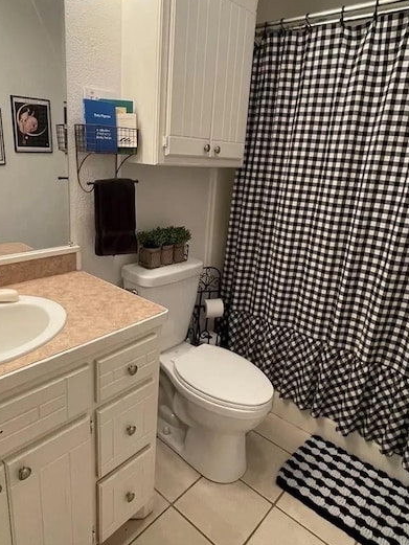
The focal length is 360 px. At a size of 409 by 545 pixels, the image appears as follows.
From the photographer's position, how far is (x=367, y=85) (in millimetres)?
1495

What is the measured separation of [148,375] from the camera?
117cm

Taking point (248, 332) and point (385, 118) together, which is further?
point (248, 332)

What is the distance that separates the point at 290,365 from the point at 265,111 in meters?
1.28

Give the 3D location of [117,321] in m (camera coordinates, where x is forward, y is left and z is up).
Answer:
(1.06, 0.26, -0.14)

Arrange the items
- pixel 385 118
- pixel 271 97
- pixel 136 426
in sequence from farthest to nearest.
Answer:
1. pixel 271 97
2. pixel 385 118
3. pixel 136 426

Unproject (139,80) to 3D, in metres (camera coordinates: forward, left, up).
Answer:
(1.32, 0.25, 0.73)

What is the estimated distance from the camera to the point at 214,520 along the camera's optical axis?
146 cm

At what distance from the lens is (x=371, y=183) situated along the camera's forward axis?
153 centimetres

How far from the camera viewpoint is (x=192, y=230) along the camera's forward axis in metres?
1.96

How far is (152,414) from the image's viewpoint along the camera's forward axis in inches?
48.7

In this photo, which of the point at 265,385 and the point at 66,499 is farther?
the point at 265,385

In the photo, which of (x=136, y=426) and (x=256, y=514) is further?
(x=256, y=514)

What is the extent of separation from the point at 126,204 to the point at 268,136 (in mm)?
815

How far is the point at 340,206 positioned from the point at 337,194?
58 mm

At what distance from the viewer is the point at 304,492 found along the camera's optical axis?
1.60 metres

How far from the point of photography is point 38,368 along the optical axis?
83 cm

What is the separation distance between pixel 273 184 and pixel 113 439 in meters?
1.33

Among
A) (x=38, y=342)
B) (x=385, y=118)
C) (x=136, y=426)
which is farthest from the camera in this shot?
(x=385, y=118)

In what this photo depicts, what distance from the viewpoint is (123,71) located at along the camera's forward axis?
4.49 feet

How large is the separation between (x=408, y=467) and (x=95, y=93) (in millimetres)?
1977

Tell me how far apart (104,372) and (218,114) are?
112cm

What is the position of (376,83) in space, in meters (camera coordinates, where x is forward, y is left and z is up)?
(1.48, -0.70, 0.78)
